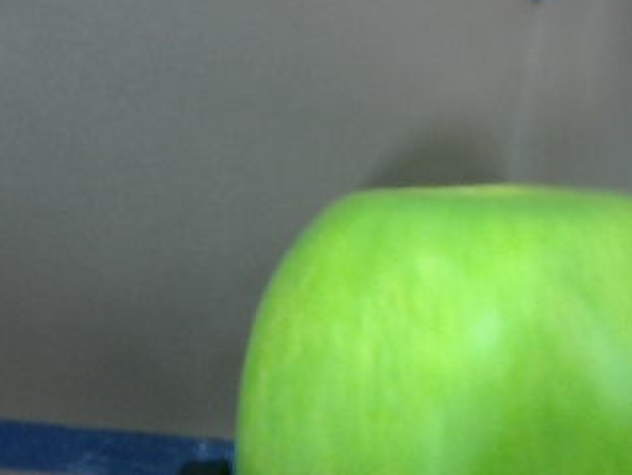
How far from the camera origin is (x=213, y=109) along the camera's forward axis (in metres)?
0.18

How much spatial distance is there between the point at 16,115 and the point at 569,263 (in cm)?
10.4

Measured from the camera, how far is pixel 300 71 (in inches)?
6.90

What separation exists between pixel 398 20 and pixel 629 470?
0.09 meters

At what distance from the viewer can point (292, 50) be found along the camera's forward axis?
0.17 metres

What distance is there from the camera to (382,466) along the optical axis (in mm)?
134

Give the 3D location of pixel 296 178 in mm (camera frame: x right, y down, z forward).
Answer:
(-4, -12, 180)

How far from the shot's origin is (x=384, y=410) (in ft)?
0.45

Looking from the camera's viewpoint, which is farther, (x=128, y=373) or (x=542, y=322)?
(x=128, y=373)

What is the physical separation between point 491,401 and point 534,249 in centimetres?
2.7

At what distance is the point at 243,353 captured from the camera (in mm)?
187

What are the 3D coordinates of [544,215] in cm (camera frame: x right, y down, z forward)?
(3.9, -0.4, 15.4)

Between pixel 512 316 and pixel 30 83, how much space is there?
0.325ft

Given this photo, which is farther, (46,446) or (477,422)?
(46,446)

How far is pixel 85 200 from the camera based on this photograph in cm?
18.0

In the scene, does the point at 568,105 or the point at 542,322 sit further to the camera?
the point at 568,105

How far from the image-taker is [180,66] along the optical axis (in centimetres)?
17.5

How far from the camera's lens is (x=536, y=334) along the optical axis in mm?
136

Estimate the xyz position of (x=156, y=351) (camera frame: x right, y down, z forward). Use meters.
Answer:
(-0.030, 0.022, 0.186)

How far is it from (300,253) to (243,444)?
0.111 ft

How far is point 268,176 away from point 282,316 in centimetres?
3.4
